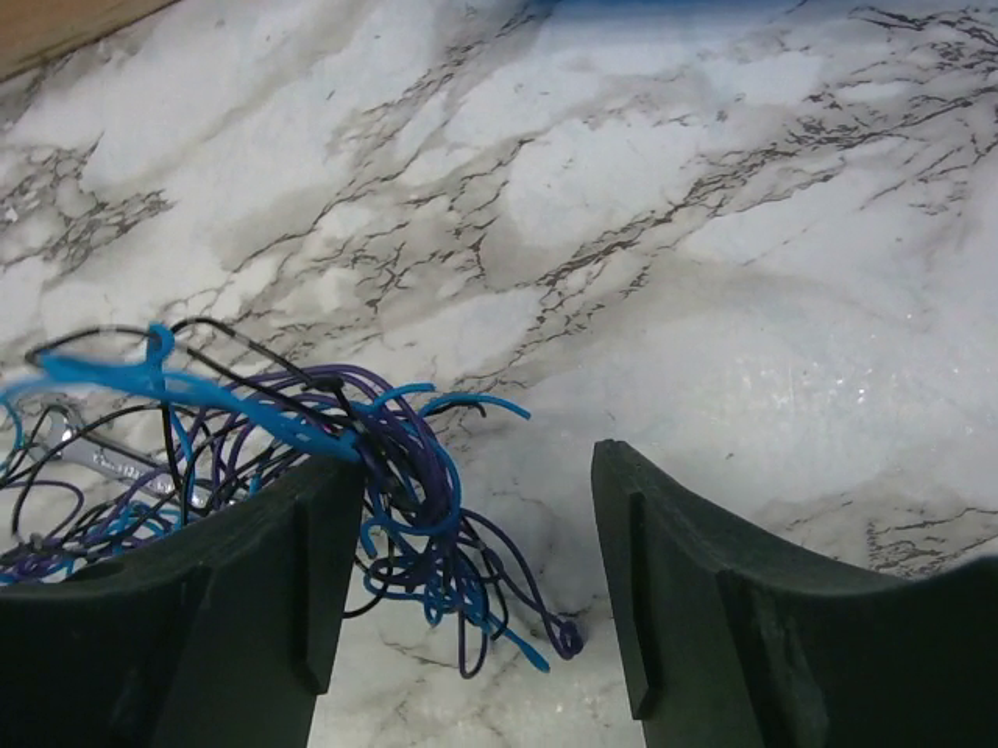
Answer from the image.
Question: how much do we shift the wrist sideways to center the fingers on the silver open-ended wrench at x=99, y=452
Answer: 15.1 centimeters left

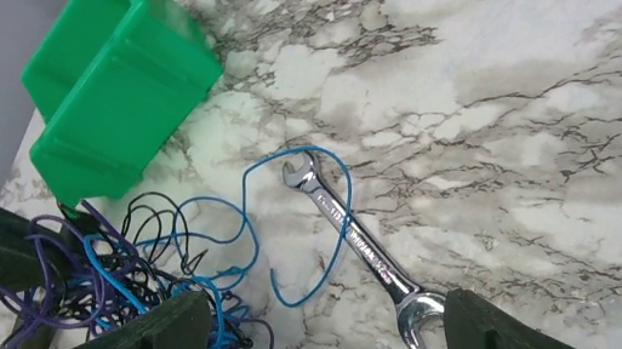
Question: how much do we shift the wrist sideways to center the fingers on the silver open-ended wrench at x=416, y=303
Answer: 3.9 centimeters right

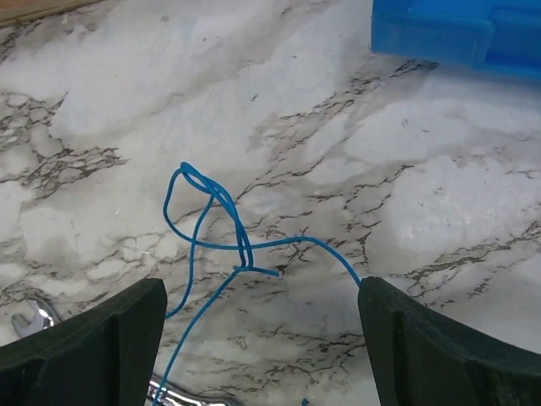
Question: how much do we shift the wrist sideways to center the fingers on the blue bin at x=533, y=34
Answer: 9.3 centimeters right

